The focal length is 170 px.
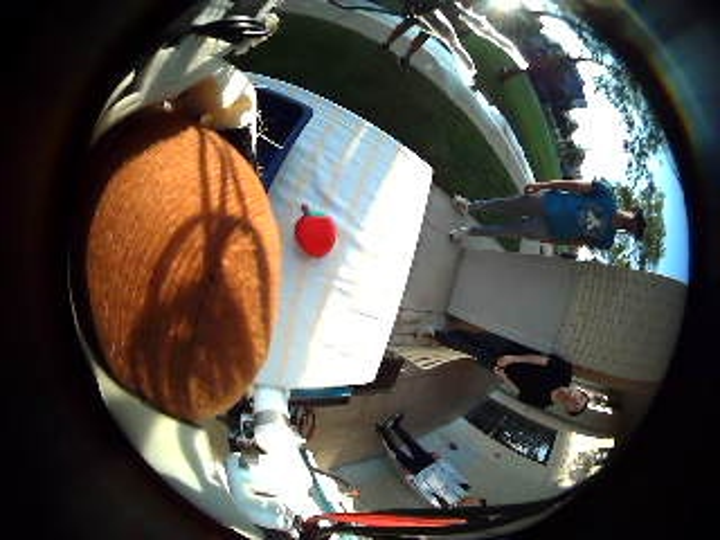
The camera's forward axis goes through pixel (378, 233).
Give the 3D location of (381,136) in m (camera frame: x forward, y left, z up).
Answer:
(0.413, -0.017, 0.315)

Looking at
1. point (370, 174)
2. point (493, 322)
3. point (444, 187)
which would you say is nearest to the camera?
point (370, 174)

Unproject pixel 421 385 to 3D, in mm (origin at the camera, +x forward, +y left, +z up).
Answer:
(1771, -599, -1725)

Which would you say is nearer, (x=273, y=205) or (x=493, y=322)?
(x=273, y=205)

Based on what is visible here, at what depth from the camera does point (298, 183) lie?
32.6 cm

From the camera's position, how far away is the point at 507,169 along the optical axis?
2487mm

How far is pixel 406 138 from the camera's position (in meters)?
1.370

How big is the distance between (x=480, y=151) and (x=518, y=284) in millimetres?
1875

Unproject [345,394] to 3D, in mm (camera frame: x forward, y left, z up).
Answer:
(494, 108, -521)

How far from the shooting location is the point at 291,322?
0.337 metres

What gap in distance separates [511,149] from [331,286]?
449.1 centimetres

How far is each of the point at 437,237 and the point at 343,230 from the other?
1.428 m

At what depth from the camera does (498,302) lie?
1350mm

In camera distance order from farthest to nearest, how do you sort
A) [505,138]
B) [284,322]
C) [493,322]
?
[505,138], [493,322], [284,322]

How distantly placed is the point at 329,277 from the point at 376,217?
0.615ft

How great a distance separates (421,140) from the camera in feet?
4.771

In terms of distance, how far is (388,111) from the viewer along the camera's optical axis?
1268 mm

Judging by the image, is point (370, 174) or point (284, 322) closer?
point (284, 322)

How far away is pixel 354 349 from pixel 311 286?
214mm

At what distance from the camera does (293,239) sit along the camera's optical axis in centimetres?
33.2

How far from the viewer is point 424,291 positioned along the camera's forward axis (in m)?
1.592

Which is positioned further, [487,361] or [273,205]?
[487,361]

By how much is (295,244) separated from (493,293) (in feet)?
5.770
